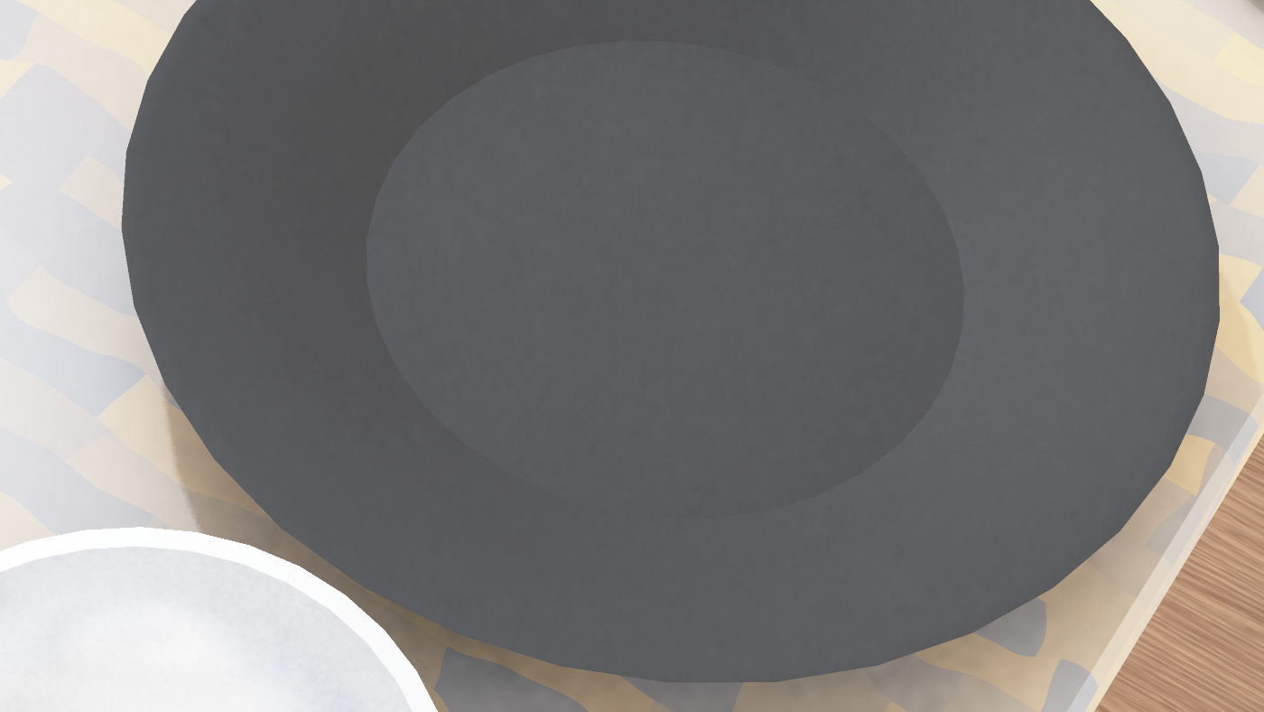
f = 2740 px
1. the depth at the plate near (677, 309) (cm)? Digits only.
42.6
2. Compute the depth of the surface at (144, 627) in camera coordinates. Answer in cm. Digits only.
37.5
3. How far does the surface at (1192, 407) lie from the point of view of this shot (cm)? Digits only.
40.4
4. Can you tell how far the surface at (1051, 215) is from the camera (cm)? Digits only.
43.5
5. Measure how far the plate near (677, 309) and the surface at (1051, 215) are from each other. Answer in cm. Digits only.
6.2
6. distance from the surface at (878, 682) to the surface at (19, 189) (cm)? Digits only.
15.6
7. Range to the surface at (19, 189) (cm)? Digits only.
43.2
